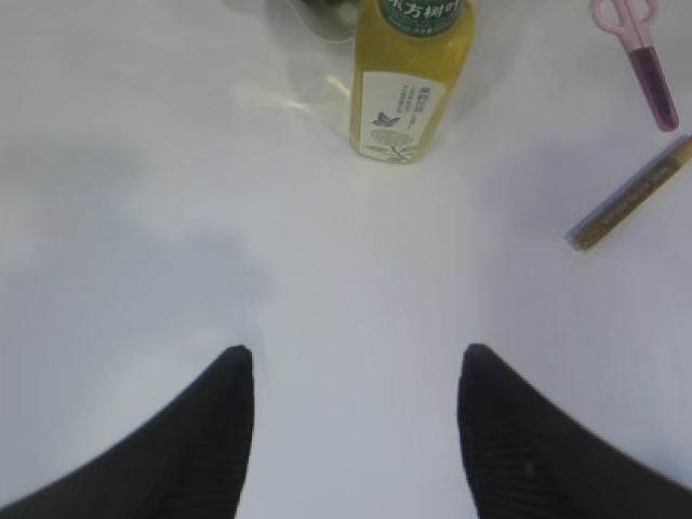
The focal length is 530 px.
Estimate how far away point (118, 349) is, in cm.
35.9
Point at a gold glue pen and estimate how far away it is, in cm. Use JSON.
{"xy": [634, 195], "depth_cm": 37.8}
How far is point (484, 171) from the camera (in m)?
0.389
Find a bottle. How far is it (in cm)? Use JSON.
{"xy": [411, 80], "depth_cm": 26.7}
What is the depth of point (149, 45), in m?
0.403
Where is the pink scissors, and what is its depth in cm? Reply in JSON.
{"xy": [642, 53], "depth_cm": 40.5}
